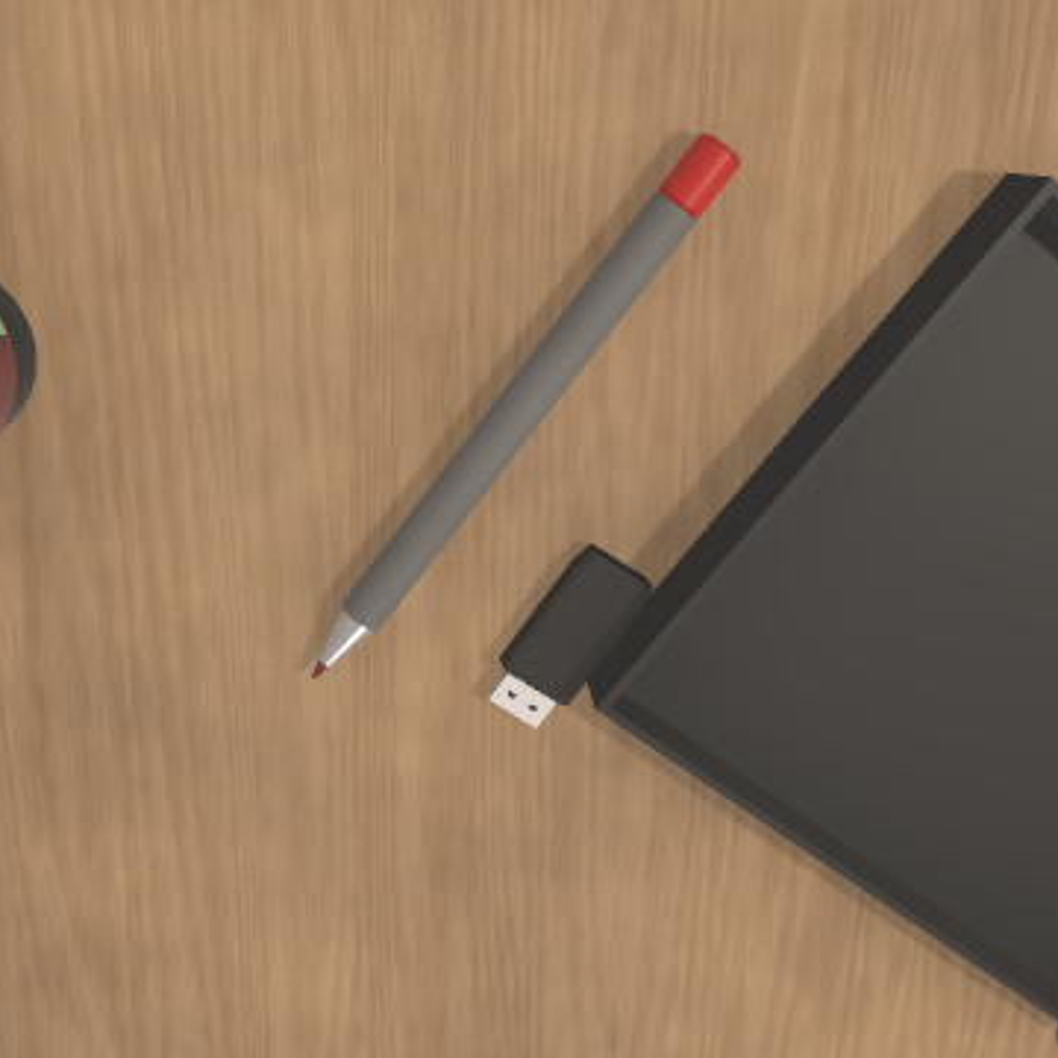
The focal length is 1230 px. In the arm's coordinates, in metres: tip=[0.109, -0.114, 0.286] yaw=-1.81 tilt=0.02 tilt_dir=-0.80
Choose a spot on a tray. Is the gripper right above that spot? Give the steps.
Tray: pixel (1018, 601)
Going straight down, the gripper lands at: (413, 386)
Error right in the image ≈ 0.144 m
Error up in the image ≈ -0.048 m
Image right, in the arm's axes = (cos(yaw), sin(yaw)) = (cos(-1.81), sin(-1.81)) = (-0.237, -0.972)
Image up, in the arm's axes = (-sin(yaw), cos(yaw)) = (0.972, -0.237)
Move = error right * image right + error up * image up = 0.144 * (-0.237, -0.972) + (-0.048) * (0.972, -0.237) = (-0.081, -0.129) m
Target = tip + move = (0.109, -0.114) + (-0.081, -0.129) = (0.028, -0.243) m
Distance to move = sqrt((-0.081)^2 + (-0.129)^2) = 0.152 m
Lined up (within 0.02 m)? 0.152 >= 0.02, so no
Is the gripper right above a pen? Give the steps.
Pen: pixel (533, 389)
Going straight down, the gripper lands at: (413, 386)
Error right in the image ≈ 0.026 m
Error up in the image ≈ 0.002 m
Image right, in the arm's axes = (cos(yaw), sin(yaw)) = (cos(-1.81), sin(-1.81)) = (-0.237, -0.972)
Image up, in the arm's axes = (-sin(yaw), cos(yaw)) = (0.972, -0.237)
Move = error right * image right + error up * image up = 0.026 * (-0.237, -0.972) + 0.002 * (0.972, -0.237) = (-0.004, -0.026) m
Target = tip + move = (0.109, -0.114) + (-0.004, -0.026) = (0.105, -0.140) m
Distance to move = sqrt((-0.004)^2 + (-0.026)^2) = 0.026 m
Lined up (within 0.02 m)? 0.026 >= 0.02, so no
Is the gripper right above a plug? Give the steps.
Plug: pixel (568, 636)
Going straight down, the gripper lands at: (413, 386)
Error right in the image ≈ 0.038 m
Error up in the image ≈ -0.057 m
Image right, in the arm's axes = (cos(yaw), sin(yaw)) = (cos(-1.81), sin(-1.81)) = (-0.237, -0.972)
Image up, in the arm's axes = (-sin(yaw), cos(yaw)) = (0.972, -0.237)
Move = error right * image right + error up * image up = 0.038 * (-0.237, -0.972) + (-0.057) * (0.972, -0.237) = (-0.064, -0.023) m
Target = tip + move = (0.109, -0.114) + (-0.064, -0.023) = (0.045, -0.137) m
Distance to move = sqrt((-0.064)^2 + (-0.023)^2) = 0.068 m
Lined up (within 0.02 m)? 0.068 >= 0.02, so no
